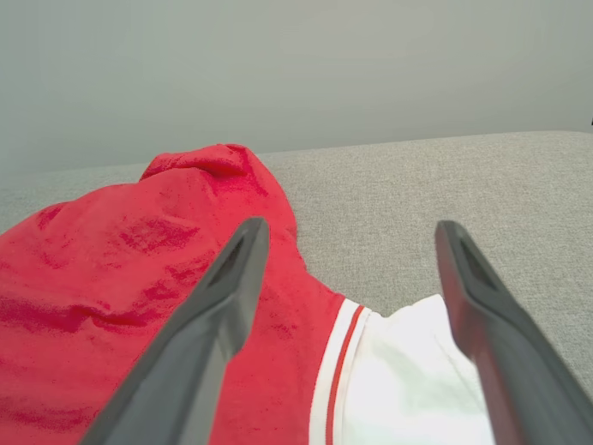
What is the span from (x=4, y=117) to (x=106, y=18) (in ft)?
1.016

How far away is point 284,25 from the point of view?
0.570m

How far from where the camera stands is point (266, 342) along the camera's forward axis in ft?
0.830

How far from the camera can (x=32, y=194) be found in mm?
473

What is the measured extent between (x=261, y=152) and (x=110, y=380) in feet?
1.658

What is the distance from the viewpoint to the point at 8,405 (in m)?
0.259

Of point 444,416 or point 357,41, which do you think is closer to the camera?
point 444,416

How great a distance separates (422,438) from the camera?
0.664ft

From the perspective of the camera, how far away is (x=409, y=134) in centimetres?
64.1

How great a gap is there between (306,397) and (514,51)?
531 millimetres

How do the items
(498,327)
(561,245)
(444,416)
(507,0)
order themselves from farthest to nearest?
(507,0), (561,245), (444,416), (498,327)

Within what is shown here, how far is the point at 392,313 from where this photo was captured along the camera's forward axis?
0.836ft

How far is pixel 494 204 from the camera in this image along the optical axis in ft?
1.095

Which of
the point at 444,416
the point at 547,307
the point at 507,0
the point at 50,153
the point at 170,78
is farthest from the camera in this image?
the point at 50,153

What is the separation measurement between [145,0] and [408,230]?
20.13 inches

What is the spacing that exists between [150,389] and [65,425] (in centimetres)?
21.8

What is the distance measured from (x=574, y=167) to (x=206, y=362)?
1.336 feet

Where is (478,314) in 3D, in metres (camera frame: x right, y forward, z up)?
(0.034, 0.078, -0.017)

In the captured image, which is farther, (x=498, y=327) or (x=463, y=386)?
(x=463, y=386)

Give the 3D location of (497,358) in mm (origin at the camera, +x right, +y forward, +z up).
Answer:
(35, 71, -24)

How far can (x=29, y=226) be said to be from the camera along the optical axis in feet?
1.164

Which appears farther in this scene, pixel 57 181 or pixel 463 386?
pixel 57 181

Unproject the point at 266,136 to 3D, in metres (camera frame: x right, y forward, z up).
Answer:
(-0.048, 0.696, 0.142)
